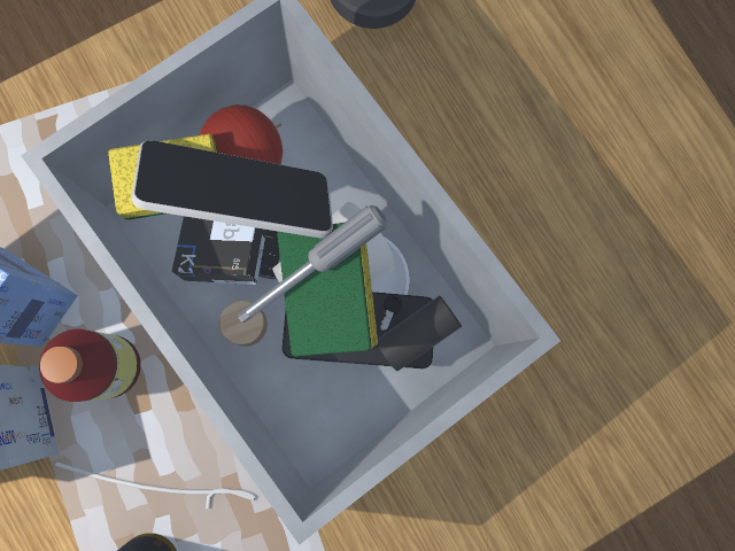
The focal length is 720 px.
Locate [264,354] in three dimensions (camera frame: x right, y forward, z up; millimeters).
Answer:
(-105, 734, -80)

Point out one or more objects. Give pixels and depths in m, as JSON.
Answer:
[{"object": "cylinder", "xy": [418, 333], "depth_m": 0.666}, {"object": "sponge", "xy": [327, 301], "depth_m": 0.607}]

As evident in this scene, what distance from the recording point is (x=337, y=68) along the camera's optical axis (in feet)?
1.980

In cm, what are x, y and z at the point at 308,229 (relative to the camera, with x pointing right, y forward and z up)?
(-4.8, 58.5, 3.8)

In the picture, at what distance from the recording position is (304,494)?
660mm

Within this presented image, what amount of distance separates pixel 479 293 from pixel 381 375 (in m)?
0.145

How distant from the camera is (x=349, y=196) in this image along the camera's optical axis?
760 mm

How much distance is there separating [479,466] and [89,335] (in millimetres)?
398

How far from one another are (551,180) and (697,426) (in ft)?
0.977

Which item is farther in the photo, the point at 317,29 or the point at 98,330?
the point at 98,330

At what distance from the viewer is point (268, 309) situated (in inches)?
29.14

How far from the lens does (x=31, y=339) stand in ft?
2.271

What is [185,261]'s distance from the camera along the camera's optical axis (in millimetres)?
668

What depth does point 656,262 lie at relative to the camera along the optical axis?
770 mm

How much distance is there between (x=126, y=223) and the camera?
746mm

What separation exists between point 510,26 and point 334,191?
0.271m

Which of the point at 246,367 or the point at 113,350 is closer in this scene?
the point at 113,350
